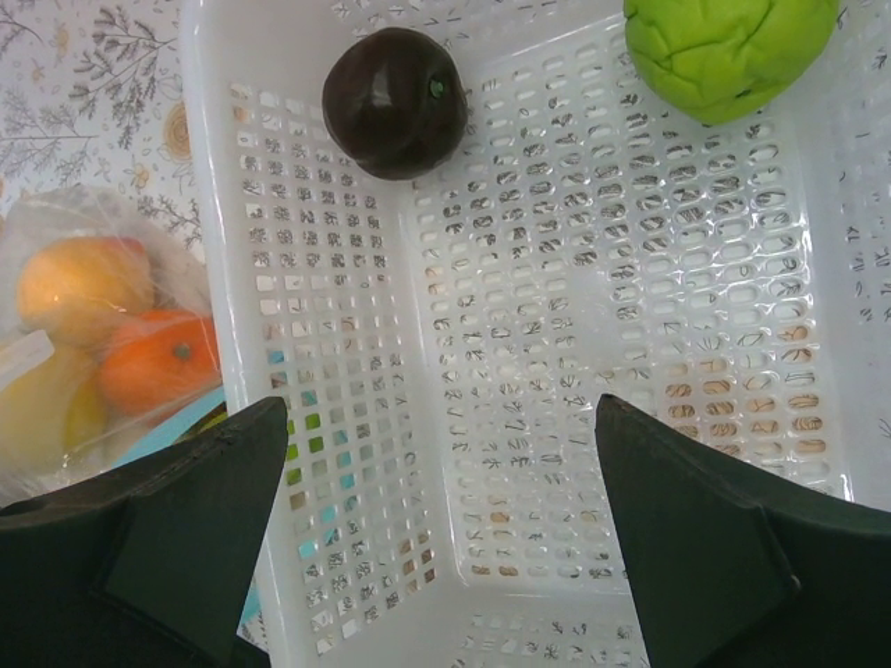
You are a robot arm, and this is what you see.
Which way should the yellow toy fruit at pixel (81, 284) slide to reach the farther side edge of the photo, left or right?
right
If an outpainting tool extended the scene outward past the green toy fruit at pixel (716, 59), away from the yellow toy fruit at pixel (81, 284), which border would grow, right or left?
right
Pulling the green toy fruit at pixel (716, 59) toward the side edge of the photo it's farthest from: left or right?
left
